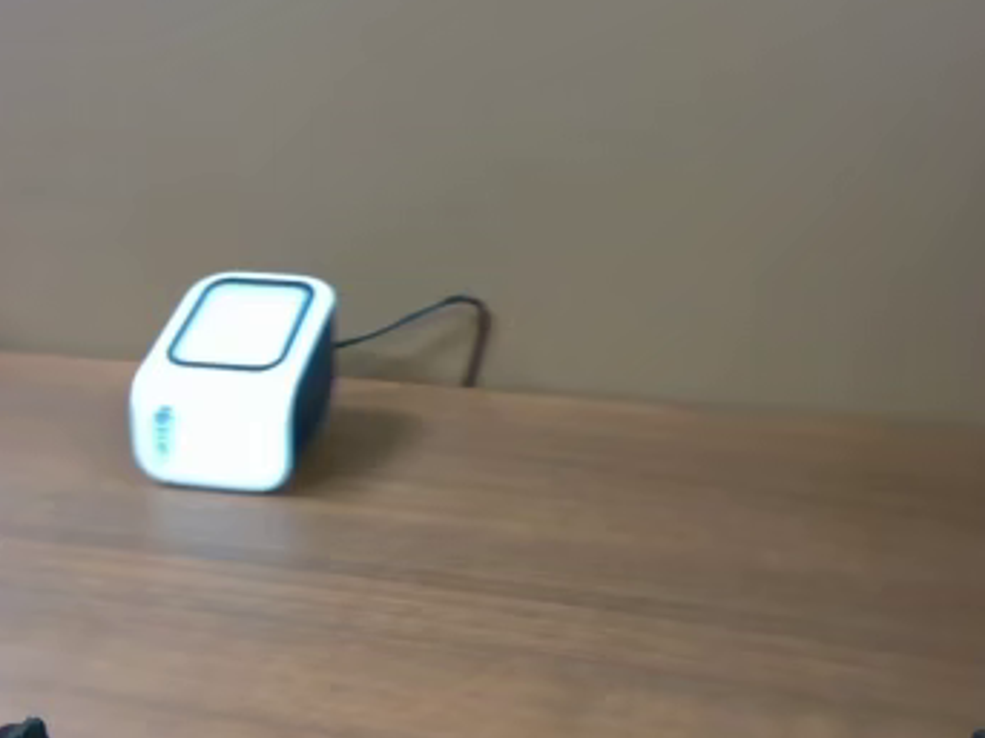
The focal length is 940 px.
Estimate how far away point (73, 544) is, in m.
0.458
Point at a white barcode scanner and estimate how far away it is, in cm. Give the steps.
Location: (236, 374)
Edge pixels: (136, 377), (332, 384)
Size in the image = √((332 - 136)² + (384 - 377)²) = 196 px
True size ≈ 10.6 cm
Distance from the camera = focal length · true size / size in the image = 940 · 10.6 / 196 = 50.8 cm
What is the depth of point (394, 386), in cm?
63.0
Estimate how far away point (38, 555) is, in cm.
45.0
